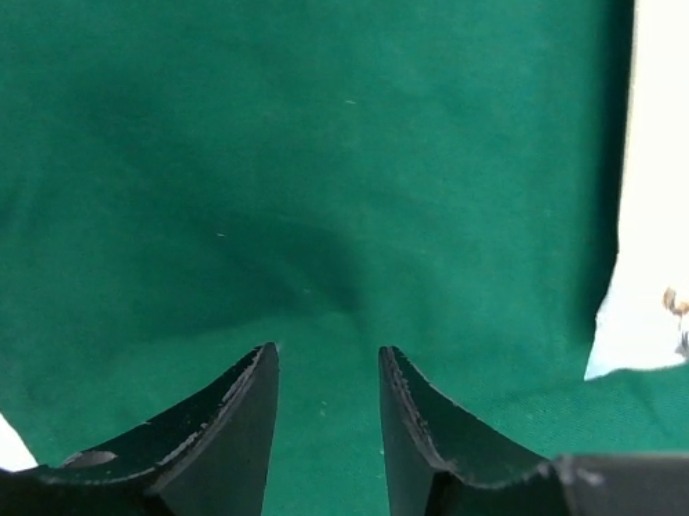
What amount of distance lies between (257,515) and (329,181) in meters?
0.086

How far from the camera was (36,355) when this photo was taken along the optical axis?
0.149 meters

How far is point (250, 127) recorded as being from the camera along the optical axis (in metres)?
0.139

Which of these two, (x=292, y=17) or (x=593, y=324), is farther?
(x=593, y=324)

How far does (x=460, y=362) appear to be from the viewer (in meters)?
0.193

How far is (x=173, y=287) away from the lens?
0.151 meters

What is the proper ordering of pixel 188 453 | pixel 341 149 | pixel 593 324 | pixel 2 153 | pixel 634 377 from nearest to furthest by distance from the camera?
pixel 188 453
pixel 2 153
pixel 341 149
pixel 593 324
pixel 634 377

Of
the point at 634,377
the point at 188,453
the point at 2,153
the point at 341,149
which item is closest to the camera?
the point at 188,453

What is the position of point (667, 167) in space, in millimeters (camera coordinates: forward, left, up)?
(179, -107, 30)

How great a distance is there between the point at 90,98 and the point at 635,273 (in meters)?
0.183

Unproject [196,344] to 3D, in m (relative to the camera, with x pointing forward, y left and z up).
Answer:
(0.161, 0.044, -0.026)

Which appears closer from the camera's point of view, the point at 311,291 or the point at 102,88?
the point at 102,88

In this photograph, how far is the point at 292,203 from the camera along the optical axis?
0.493ft

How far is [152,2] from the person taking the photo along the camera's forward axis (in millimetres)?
122

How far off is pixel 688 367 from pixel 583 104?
0.139 metres

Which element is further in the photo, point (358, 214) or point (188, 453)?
point (358, 214)

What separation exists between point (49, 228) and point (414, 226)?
0.325 ft

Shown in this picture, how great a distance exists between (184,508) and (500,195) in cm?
13.5

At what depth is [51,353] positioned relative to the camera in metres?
0.150

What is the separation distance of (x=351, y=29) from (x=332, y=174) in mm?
36

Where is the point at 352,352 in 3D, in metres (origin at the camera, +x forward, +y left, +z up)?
(0.178, -0.003, -0.031)

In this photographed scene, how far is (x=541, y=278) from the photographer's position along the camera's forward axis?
187mm

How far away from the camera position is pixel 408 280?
0.172 meters
